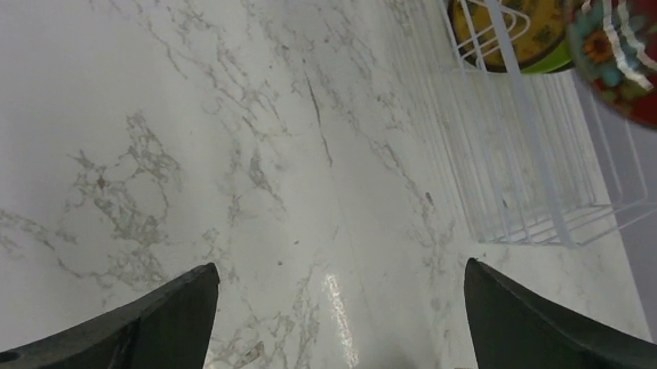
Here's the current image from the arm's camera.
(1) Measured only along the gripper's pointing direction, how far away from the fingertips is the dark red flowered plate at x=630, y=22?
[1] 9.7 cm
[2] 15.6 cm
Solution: [2]
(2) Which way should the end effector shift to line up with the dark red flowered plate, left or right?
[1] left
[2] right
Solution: [2]
